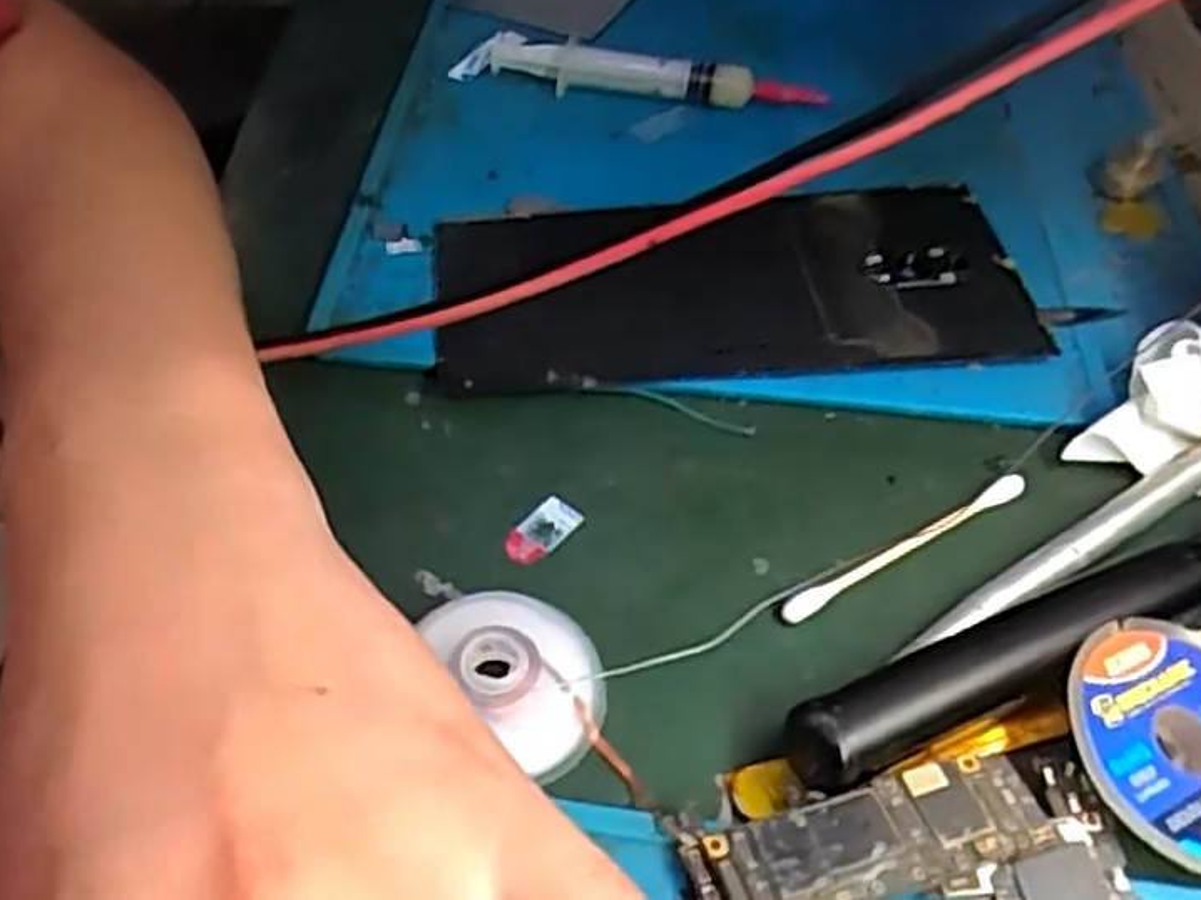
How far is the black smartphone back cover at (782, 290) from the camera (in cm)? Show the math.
Opposite edges: (434, 333), (1029, 294)
Real size ~ 16.8 cm
Size in the image = sqrt((1029 - 434)**2 + (333 - 294)**2) = 596 px
Focal length ~ 1090 px
Distance from the camera = focal length * real size / size in the image = 1090 * 16.8 / 596 = 30.7 cm
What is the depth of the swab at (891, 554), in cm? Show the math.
Opposite edges: (780, 617), (1023, 478)
Real size ~ 6.4 cm
Size in the image = sqrt((1023 - 780)**2 + (617 - 478)**2) = 280 px
Distance from the camera = focal length * real size / size in the image = 1090 * 6.4 / 280 = 24.9 cm
